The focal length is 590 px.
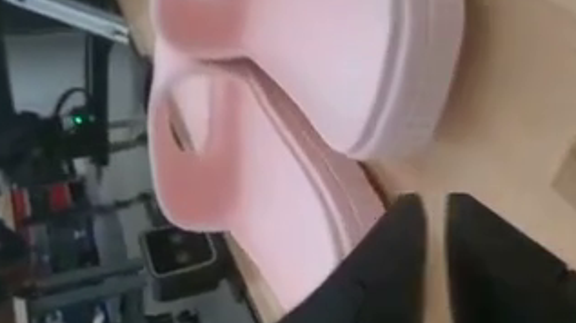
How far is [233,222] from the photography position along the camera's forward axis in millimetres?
325

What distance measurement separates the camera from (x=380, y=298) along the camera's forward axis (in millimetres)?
67

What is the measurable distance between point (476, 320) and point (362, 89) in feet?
0.40

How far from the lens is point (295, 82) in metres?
0.24

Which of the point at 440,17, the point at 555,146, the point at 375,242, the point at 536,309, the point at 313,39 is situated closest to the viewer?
the point at 536,309

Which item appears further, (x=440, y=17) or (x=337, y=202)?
(x=337, y=202)

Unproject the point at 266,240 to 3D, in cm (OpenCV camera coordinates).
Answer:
(-0.9, 3.8, 29.8)

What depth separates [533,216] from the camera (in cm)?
16.2

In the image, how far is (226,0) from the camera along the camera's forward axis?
0.982ft

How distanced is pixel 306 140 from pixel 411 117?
7.1cm

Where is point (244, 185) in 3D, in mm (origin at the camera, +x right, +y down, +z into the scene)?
(-21, 12, 312)

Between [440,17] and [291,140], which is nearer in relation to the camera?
[440,17]

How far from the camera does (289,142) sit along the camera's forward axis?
0.826 ft

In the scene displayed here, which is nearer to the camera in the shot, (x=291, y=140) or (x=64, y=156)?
(x=291, y=140)

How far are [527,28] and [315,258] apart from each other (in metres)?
0.13

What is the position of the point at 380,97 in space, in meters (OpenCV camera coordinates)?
(0.030, -0.020, 0.186)

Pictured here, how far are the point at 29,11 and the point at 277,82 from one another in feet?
1.85

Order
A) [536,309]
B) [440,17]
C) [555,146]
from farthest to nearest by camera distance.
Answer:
[440,17] → [555,146] → [536,309]

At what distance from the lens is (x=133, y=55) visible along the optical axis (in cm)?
63.5

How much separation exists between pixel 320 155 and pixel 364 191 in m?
0.02

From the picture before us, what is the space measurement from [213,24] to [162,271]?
0.19 meters

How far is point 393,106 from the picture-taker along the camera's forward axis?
184mm

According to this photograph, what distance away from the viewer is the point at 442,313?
0.679 ft
